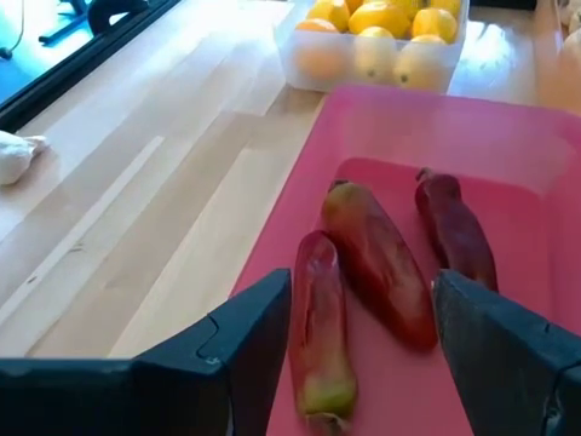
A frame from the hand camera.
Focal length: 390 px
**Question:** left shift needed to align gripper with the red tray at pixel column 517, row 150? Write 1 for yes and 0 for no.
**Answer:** 0

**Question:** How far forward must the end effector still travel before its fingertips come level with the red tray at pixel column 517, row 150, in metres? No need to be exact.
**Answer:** approximately 0.21m

